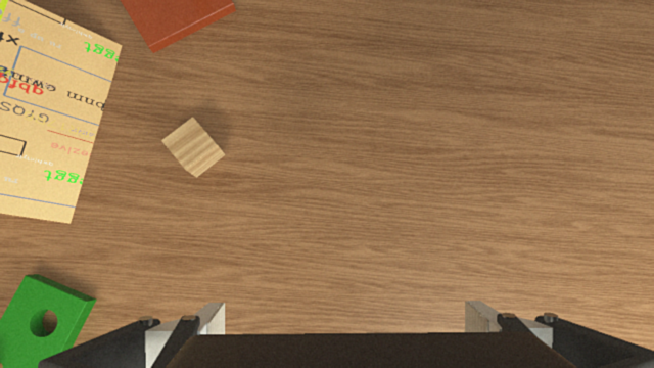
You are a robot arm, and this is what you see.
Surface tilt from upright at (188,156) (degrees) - 90 deg
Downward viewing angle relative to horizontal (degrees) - 79 deg
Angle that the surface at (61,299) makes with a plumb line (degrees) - 90 deg
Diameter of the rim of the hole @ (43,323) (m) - 0.019 metres
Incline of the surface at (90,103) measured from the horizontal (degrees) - 42 deg
